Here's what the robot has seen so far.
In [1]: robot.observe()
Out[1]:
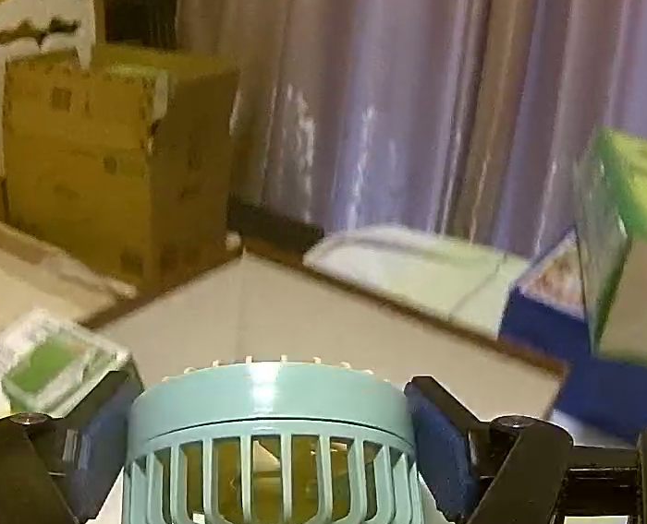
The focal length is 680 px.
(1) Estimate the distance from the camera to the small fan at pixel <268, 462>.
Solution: 0.1 m
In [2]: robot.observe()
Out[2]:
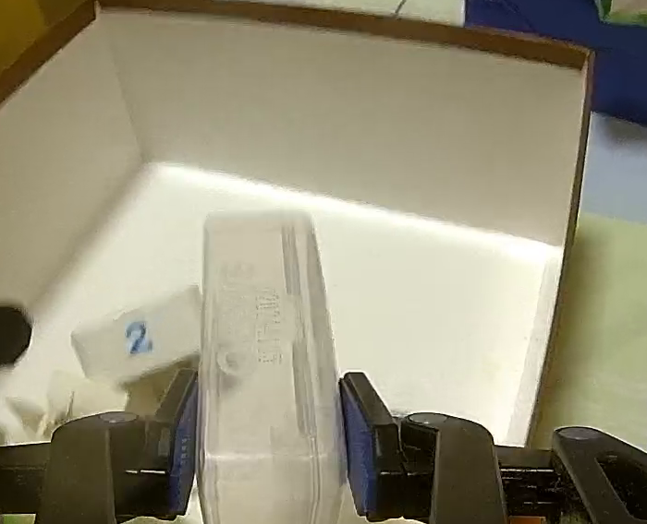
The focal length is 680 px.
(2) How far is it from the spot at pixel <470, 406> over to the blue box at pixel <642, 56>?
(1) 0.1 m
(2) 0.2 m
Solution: 2
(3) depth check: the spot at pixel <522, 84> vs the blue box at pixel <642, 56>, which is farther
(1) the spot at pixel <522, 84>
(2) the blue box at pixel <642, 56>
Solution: 2
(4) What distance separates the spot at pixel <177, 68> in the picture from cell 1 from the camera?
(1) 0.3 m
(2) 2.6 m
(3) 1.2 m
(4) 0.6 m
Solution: 3
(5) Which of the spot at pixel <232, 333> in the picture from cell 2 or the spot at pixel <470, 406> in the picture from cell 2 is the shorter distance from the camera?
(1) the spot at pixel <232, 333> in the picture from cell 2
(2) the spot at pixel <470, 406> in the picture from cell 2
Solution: 1
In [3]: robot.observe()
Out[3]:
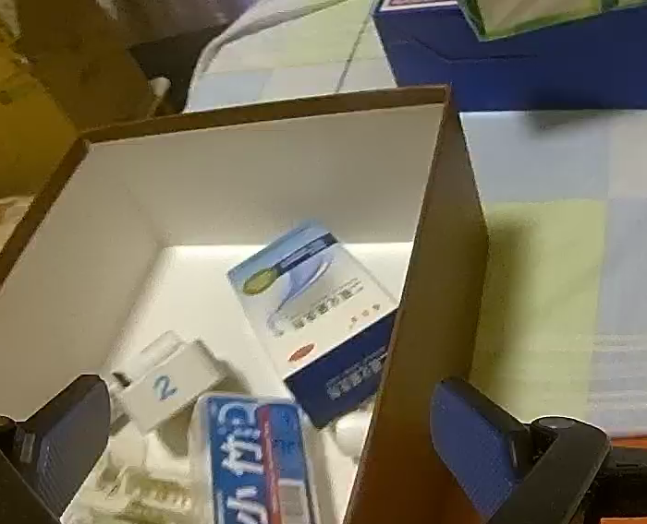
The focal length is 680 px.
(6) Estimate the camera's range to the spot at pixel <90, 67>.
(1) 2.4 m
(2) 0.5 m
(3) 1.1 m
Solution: 3
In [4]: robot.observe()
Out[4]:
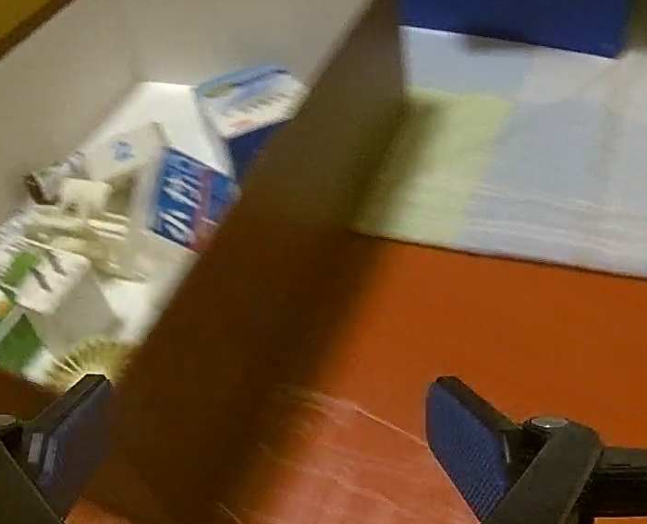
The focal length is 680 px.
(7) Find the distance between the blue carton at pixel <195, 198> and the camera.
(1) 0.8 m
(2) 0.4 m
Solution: 2
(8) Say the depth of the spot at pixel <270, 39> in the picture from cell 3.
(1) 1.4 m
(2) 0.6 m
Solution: 2
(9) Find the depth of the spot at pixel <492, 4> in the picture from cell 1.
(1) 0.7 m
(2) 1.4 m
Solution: 2
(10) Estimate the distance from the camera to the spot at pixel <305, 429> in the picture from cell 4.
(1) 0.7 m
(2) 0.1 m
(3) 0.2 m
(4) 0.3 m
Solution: 4
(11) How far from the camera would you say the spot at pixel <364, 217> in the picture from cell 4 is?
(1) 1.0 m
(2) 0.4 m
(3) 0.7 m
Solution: 2
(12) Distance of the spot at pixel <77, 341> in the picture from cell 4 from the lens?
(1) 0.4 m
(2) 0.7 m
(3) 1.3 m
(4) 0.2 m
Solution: 1
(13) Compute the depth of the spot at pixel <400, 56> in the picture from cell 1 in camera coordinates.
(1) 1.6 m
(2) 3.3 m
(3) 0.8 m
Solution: 1
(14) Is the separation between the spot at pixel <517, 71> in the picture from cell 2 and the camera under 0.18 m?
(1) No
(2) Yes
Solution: 1
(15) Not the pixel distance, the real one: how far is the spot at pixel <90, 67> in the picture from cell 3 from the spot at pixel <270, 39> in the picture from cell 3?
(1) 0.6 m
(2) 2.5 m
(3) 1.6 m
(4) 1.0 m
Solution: 1
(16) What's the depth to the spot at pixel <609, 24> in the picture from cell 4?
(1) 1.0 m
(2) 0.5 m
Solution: 2
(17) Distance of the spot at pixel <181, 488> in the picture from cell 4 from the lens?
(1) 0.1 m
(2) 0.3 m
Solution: 2
